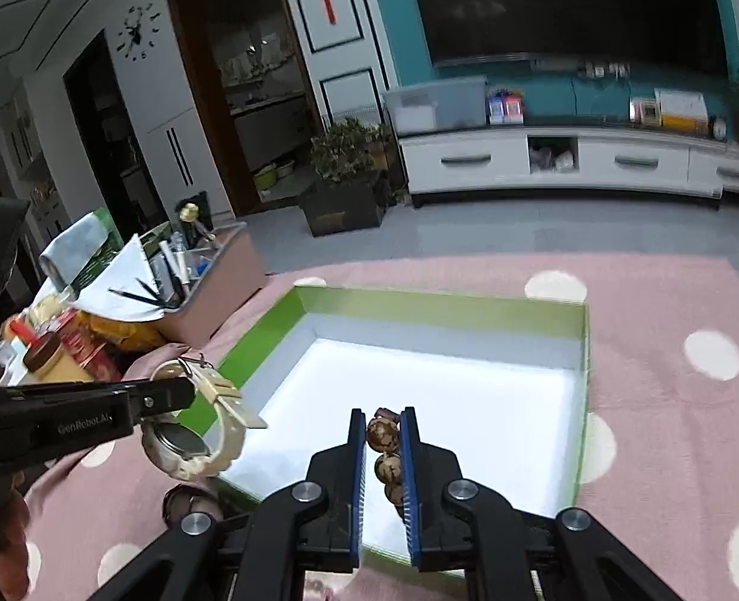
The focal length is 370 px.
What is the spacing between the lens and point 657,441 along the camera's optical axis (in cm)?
19.7

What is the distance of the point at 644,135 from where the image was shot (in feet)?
3.938

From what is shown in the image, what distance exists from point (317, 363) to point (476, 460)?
19.2 cm

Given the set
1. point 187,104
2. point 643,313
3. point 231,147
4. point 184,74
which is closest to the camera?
point 643,313

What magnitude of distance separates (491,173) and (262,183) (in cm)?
211.7

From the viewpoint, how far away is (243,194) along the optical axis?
2632 mm

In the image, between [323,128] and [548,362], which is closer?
[548,362]

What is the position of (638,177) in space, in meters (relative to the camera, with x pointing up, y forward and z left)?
(0.603, 1.323, -1.242)

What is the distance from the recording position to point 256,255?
54.0 centimetres

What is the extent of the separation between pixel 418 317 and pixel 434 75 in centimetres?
183.3

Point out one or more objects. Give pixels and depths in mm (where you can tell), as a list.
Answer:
- box (439,302): 301 mm
- watch (193,428)

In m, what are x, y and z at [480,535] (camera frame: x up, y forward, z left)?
(-0.045, 0.058, -0.021)

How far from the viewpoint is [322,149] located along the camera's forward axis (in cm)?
183.1

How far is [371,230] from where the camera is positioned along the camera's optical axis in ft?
5.769

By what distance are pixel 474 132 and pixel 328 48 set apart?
97.3cm

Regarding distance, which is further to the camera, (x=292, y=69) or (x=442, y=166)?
(x=292, y=69)

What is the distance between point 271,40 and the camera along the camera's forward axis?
3.182 meters

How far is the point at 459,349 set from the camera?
1.050 ft
